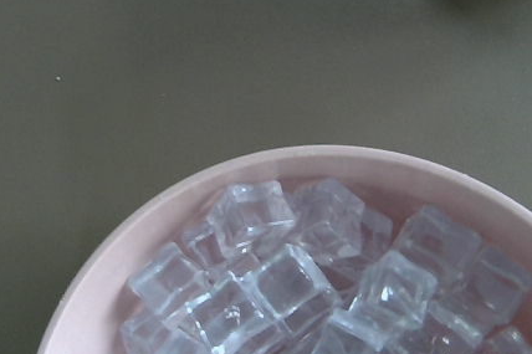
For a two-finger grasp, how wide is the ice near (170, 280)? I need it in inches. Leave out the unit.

0.9

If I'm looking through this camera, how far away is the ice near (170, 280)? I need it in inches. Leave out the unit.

8.7

